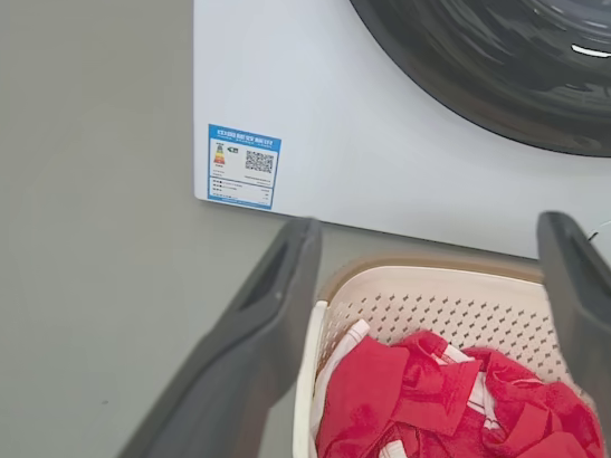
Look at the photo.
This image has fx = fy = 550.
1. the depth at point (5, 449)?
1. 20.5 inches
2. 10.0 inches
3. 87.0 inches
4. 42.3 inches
1
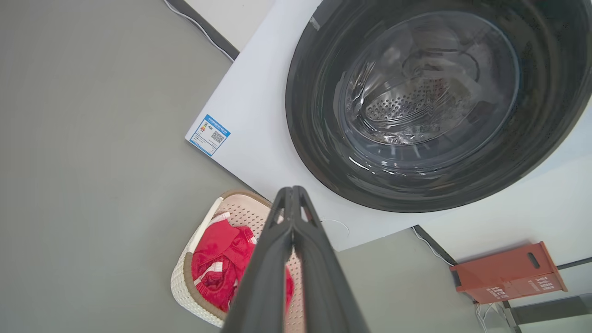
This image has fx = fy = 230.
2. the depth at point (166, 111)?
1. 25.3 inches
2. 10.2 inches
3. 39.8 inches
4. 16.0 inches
1
